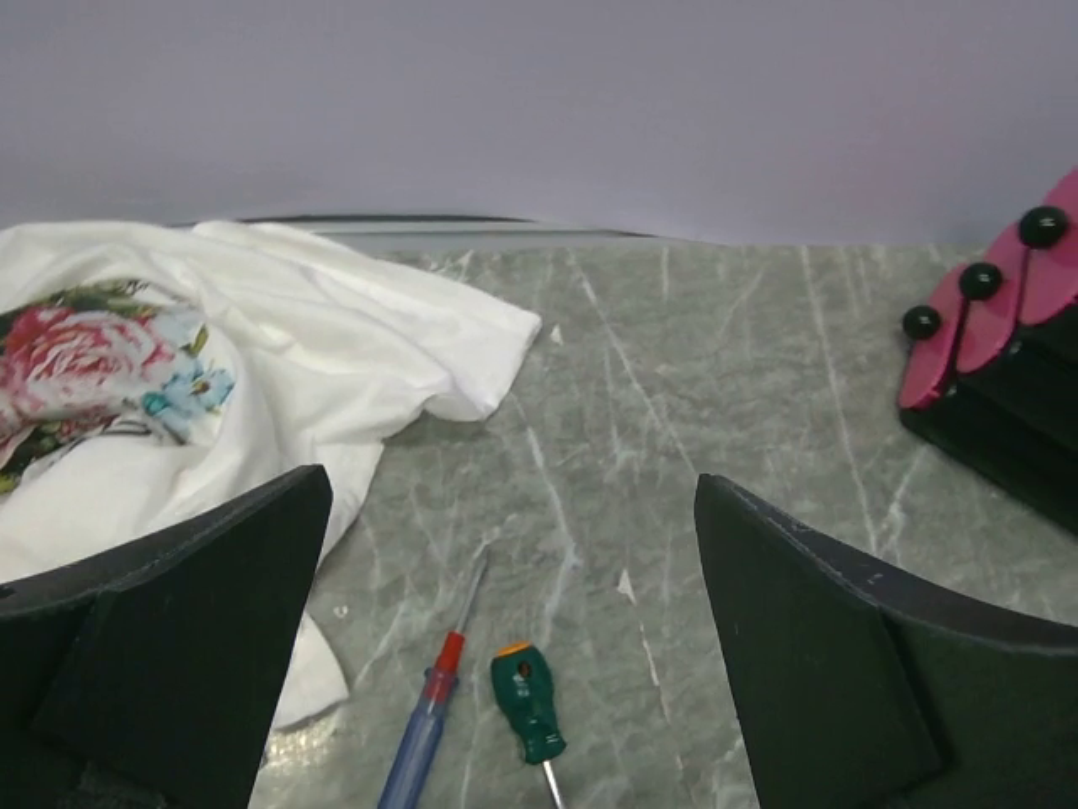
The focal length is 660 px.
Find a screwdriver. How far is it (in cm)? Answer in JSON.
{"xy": [425, 728], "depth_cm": 35.1}
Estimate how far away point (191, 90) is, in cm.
41.1
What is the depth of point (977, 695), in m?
0.054
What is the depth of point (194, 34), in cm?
38.1
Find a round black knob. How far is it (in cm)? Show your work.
Position in the image: (1046, 223)
Endpoints: (1043, 206), (1043, 248)
Apparent size = 248 - 206 = 42 px
Actual size ≈ 2.9 cm
Depth = focal length · actual size / apparent size = 660 · 2.9 / 42 = 45.6 cm
